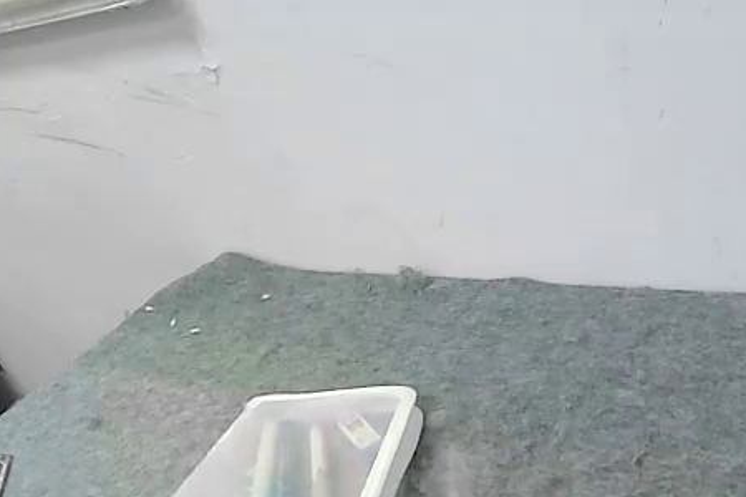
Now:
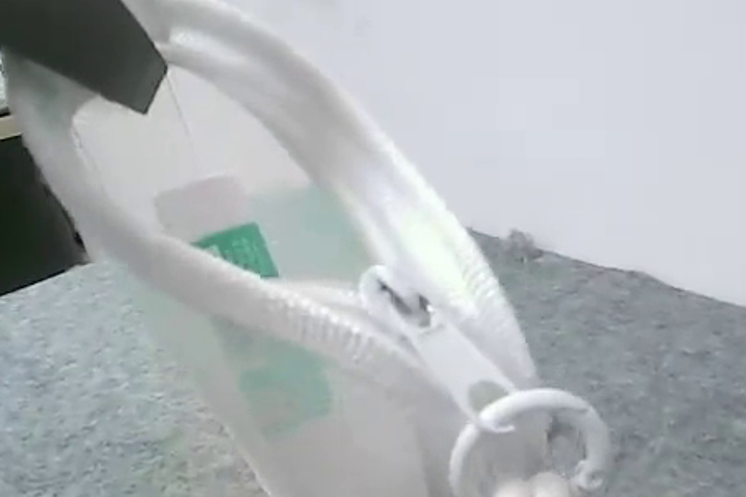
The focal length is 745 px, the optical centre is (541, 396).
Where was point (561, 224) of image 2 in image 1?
[442, 252]
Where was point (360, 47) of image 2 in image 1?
[223, 139]
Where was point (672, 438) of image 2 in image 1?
[571, 418]
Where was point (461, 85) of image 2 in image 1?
[322, 155]
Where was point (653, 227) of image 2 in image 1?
[519, 239]
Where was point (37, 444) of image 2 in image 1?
out of view
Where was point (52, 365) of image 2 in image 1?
[37, 496]
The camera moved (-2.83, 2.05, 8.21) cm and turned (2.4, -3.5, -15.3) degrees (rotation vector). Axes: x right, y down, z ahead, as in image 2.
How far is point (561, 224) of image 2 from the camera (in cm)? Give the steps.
Match in image 1: (442, 252)
Lens distortion: small
Corrected for the turn = (442, 252) rotated by (-2.4, 3.5, 15.3) degrees = (525, 270)
Shift in y = 270 − 224 = 46 px
Pixels from centre = 270 − 396 = -126 px
Depth = (focal length × move down − pixels from centre × move ahead) ÷ shift = (745 × 2.05 − (-126) × 8.21) ÷ 46 = (1527.25 − (-1034.46)) ÷ 46 = 2561.71 ÷ 46 = 55.7 cm
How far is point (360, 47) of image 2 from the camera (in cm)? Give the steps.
Match in image 1: (223, 139)
Lens distortion: small
Corrected for the turn = (223, 139) rotated by (-2.4, 3.5, 15.3) degrees = (351, 112)
Shift in y = 112 − 47 = 65 px
Pixels from centre = 112 − 396 = -284 px
Depth = (focal length × move down − pixels from centre × move ahead) ÷ shift = (745 × 2.05 − (-284) × 8.21) ÷ 65 = (1527.25 − (-2331.64)) ÷ 65 = 3858.89 ÷ 65 = 59.4 cm
